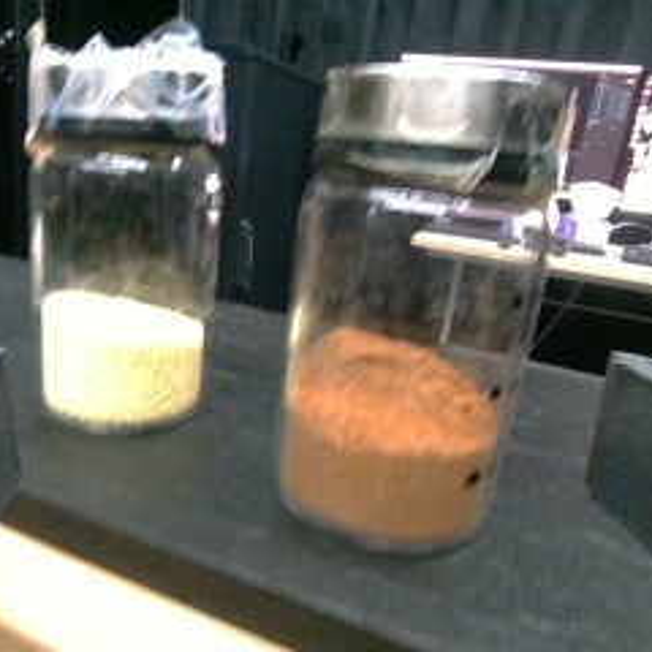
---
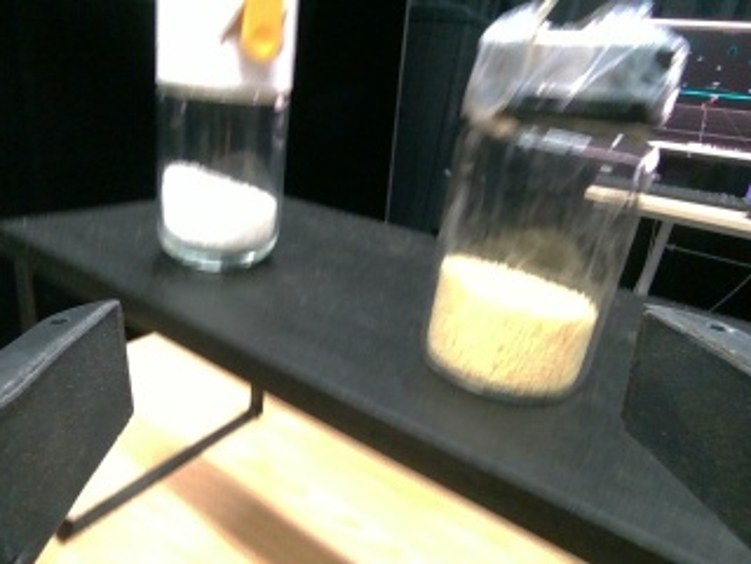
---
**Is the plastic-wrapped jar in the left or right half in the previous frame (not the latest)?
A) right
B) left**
B

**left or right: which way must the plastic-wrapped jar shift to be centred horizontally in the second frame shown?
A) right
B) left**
B

